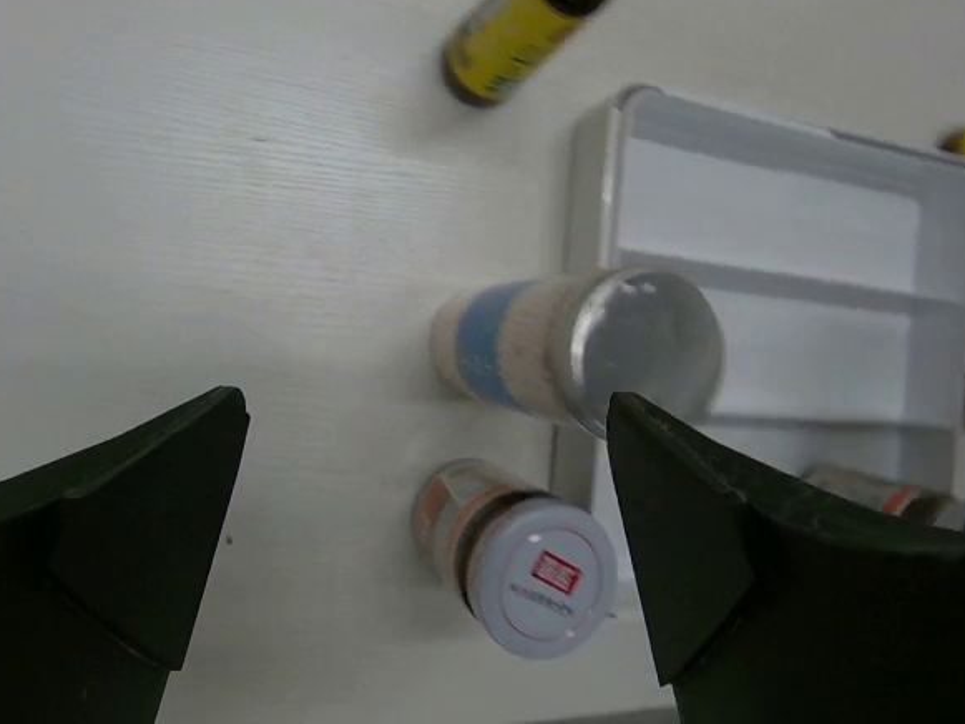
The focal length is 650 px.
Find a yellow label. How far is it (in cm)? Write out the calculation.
Location: (512, 34)
Opposite edges: (481, 4), (540, 63)
Apparent size = √((540 − 481)² + (63 − 4)²) = 83 px
Actual size ≈ 3.6 cm
Depth = focal length × actual size / apparent size = 650 × 3.6 / 83 = 28.2 cm
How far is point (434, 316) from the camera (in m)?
0.337
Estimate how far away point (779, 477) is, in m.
0.093
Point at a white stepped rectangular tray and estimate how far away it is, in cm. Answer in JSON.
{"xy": [829, 243], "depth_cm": 41.5}
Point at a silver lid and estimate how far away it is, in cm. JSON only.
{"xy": [641, 332], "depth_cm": 20.3}
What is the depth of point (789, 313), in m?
0.406
